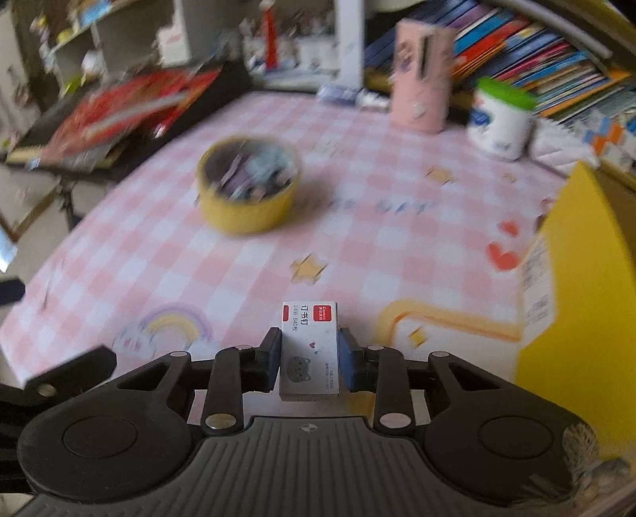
Operator: Which is farther away in this picture, the point at (167,255) or the point at (401,129)? Answer in JSON.
Robot: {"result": "point at (401,129)"}
Operator: Compare the depth of the point at (317,304) and the point at (392,427). Which is farther? Answer in JSON.
Robot: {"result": "point at (317,304)"}
Operator: Range to the point at (127,120) in centimeters? Answer in JSON.
Robot: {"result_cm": 34.7}
